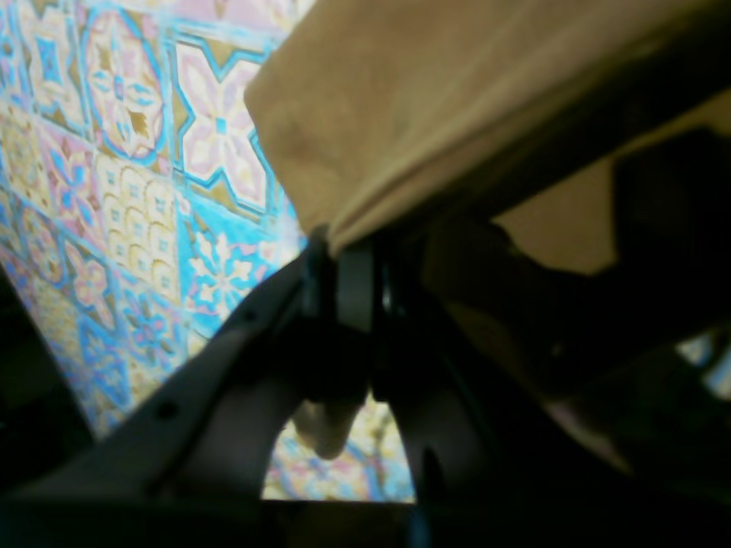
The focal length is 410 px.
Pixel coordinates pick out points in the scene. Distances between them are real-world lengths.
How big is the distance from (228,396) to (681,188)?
4.73 inches

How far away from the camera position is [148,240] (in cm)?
28.7

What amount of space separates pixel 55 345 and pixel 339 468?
43.6cm

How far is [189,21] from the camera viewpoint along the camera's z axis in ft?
0.658

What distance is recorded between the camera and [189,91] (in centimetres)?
21.5

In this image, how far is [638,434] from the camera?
133mm

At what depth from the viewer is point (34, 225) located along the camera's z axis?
0.401 m

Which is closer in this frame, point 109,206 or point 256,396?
point 256,396

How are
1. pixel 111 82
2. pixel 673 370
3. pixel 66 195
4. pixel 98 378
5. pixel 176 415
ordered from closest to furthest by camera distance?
1. pixel 176 415
2. pixel 673 370
3. pixel 111 82
4. pixel 66 195
5. pixel 98 378

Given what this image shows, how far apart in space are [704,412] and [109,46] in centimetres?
33.2

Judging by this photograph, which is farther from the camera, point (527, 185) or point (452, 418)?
point (527, 185)

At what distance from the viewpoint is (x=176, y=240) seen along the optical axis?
0.266 m

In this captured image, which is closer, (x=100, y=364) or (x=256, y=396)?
(x=256, y=396)

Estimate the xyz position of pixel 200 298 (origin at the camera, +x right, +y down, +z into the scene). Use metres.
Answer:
(-0.110, 0.016, 0.271)

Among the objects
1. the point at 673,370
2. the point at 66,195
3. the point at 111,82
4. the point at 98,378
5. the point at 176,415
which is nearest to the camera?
the point at 176,415

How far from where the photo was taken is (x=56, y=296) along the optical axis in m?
0.428

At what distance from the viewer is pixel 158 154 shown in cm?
24.9

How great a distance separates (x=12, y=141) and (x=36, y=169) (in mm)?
43

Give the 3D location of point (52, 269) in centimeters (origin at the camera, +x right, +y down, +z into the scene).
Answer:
(-32.4, -0.4, 41.2)

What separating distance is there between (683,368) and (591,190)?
5.8 cm

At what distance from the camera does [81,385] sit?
0.478 m

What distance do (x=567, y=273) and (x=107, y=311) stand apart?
38.2cm

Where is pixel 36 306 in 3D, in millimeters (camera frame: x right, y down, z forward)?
(-395, 39, 477)
